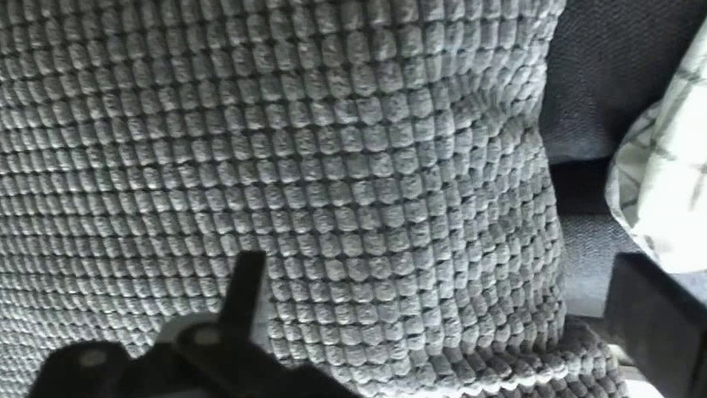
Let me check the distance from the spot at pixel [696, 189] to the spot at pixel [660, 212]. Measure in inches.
about 0.9 inches
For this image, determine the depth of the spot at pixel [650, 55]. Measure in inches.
about 13.6 inches
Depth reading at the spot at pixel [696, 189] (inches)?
about 13.6 inches
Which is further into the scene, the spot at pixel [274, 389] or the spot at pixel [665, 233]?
the spot at pixel [665, 233]
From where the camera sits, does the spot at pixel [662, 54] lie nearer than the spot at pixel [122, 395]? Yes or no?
no
